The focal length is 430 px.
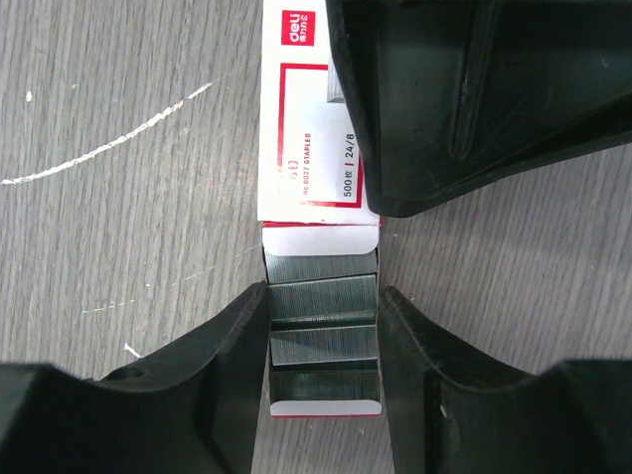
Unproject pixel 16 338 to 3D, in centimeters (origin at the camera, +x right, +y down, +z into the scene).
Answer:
(-10.9, 3.7, 15.9)

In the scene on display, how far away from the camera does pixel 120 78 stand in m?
0.14

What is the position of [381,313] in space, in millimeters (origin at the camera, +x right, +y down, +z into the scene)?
(20, 23, 130)

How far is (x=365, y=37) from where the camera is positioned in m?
0.08

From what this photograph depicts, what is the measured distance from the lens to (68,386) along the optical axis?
0.128ft

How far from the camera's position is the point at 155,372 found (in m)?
0.07

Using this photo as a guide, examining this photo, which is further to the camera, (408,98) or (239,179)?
(239,179)

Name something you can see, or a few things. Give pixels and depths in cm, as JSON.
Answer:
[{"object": "box", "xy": [308, 147], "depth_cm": 13.3}, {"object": "slid-out tray", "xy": [324, 406], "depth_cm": 14.7}]

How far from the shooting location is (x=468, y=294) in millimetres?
149

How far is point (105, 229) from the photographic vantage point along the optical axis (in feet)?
0.50

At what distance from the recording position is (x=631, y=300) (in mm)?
147

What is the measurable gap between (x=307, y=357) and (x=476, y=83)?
0.10 m

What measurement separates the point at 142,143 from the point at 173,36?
0.119 feet

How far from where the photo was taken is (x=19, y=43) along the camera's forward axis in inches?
5.67

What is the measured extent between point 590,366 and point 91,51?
0.533 feet

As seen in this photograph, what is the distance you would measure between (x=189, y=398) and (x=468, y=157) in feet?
0.25

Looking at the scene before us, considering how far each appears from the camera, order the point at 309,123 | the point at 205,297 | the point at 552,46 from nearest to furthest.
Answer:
1. the point at 552,46
2. the point at 309,123
3. the point at 205,297

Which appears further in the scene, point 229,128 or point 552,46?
point 229,128
